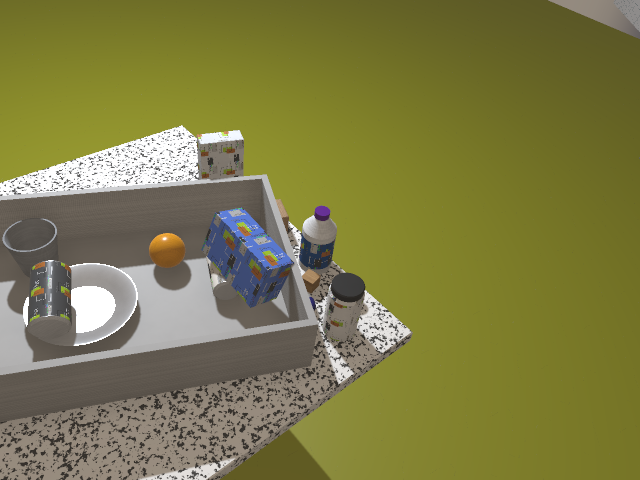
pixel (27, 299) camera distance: 39 in
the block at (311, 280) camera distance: 43 in
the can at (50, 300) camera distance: 36 in
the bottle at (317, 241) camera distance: 42 in
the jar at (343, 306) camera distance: 38 in
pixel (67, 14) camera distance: 142 in
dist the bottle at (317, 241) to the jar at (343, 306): 7 in
